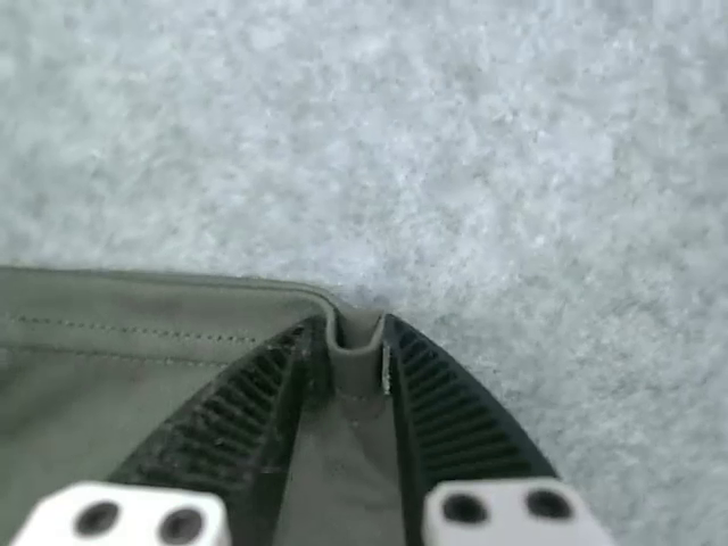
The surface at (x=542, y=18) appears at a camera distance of 11.1 cm.
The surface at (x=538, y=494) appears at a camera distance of 7.7 cm.
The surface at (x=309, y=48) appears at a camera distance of 11.1 cm.
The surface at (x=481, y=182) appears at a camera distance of 11.7 cm.
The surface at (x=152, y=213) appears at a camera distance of 11.7 cm.
